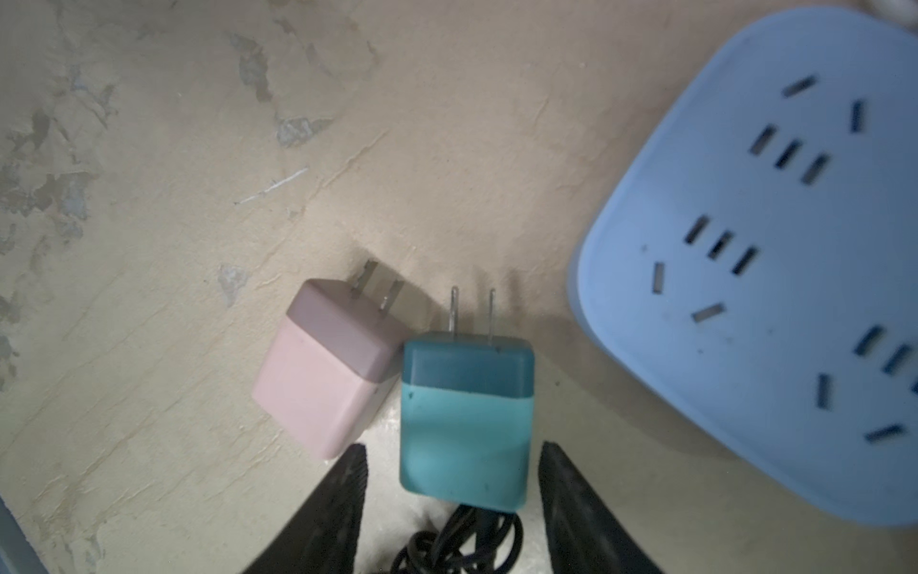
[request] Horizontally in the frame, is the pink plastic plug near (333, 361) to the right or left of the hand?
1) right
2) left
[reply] 2
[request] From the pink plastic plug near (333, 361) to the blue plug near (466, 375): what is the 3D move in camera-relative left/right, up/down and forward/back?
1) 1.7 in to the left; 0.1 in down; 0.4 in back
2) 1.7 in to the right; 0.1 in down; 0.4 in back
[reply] 2
